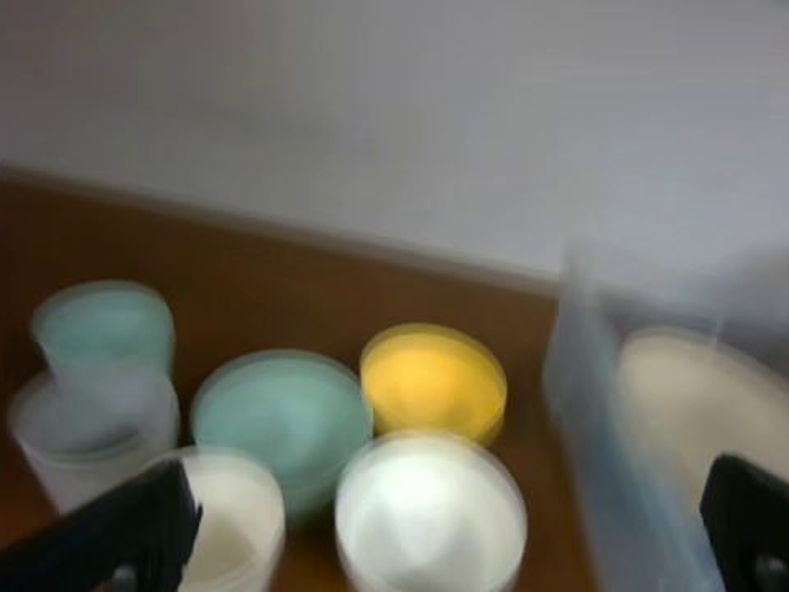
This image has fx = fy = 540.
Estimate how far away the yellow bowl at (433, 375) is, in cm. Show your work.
Actual span ≈ 11.7 cm
Edge pixels: (361, 373), (505, 388)
Span in pixels = √((505 − 361)² + (388 − 373)²) = 145 px
Depth = focal length × actual span / span in pixels = 540 × 11.7 / 145 = 43.6 cm
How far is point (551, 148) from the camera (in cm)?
61.6
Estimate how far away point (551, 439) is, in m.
0.47
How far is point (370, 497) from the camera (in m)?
0.35
